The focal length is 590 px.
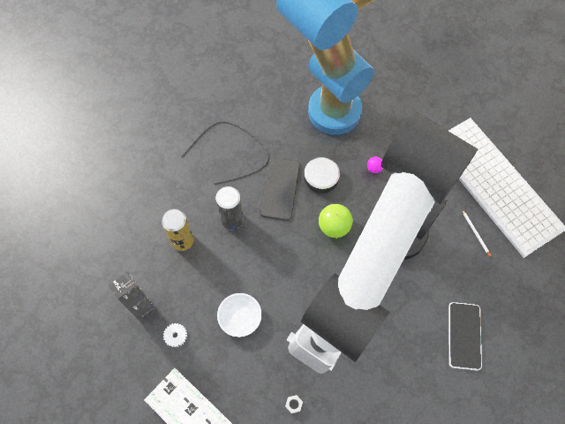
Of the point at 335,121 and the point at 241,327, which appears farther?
the point at 335,121

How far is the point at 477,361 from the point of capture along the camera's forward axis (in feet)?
4.175

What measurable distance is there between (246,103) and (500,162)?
652mm

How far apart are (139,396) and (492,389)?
0.748 meters

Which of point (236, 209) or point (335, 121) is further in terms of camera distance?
point (335, 121)

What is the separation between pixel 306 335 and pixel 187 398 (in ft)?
1.023

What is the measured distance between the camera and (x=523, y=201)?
1412mm

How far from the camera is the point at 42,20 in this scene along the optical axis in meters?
1.640

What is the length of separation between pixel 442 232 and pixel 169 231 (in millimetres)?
635

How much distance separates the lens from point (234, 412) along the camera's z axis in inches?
48.70

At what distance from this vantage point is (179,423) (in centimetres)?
119.1

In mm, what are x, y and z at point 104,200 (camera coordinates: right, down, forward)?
(-429, -29, 1427)

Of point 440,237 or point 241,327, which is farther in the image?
point 440,237

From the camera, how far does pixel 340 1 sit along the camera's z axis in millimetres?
1036

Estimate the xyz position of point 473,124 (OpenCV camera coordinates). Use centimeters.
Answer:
(48.3, -22.0, 149.5)

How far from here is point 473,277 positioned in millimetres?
1355

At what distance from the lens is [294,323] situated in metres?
1.311
